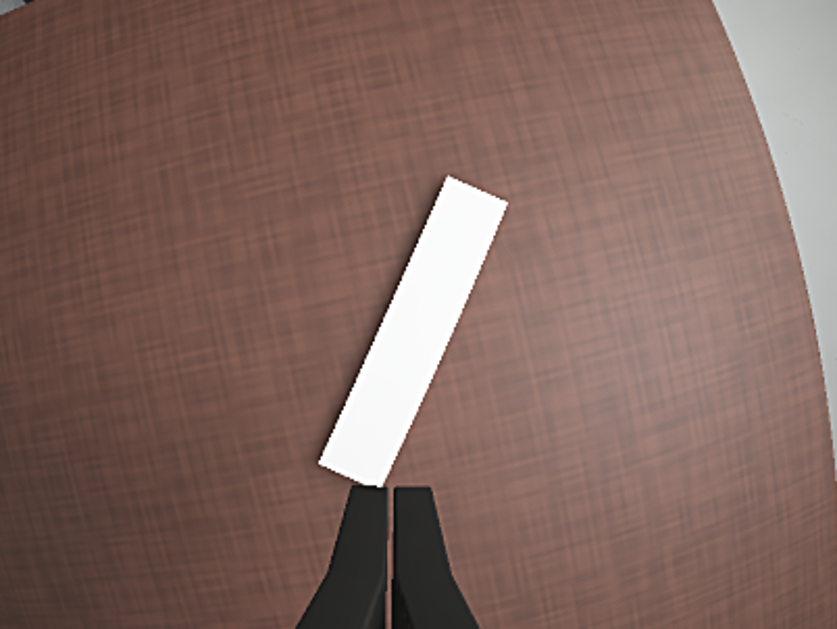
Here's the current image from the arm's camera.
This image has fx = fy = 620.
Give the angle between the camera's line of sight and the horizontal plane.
87 degrees.
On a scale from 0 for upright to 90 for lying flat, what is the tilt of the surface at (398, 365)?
90 degrees.
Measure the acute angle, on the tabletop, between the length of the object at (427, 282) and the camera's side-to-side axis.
66 degrees.
